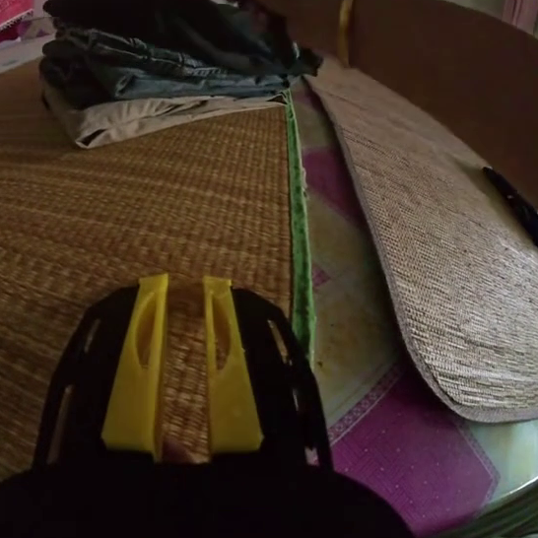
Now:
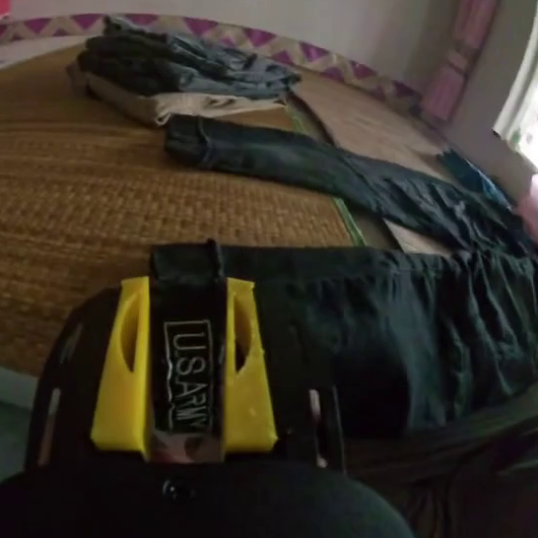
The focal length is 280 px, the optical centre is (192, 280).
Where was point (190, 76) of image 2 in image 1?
[131, 79]
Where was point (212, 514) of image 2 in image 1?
on the gripper
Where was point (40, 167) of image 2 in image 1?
out of view
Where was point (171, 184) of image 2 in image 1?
[58, 230]
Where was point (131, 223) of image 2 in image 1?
out of view
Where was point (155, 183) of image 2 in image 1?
[41, 229]
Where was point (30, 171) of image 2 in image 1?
out of view
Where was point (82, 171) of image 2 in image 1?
out of view
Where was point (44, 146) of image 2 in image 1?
out of view
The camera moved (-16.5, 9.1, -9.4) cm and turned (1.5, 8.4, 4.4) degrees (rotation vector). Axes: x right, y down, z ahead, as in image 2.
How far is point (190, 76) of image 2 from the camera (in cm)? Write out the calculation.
Same point in image 1: (131, 79)
Lens distortion: too large to triangulate
Estimated depth ≈ 44.4 cm
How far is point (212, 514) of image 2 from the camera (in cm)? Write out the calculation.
Same point in image 1: it moves with the camera, so can't triangulate
Estimated depth ≈ 4.3 cm
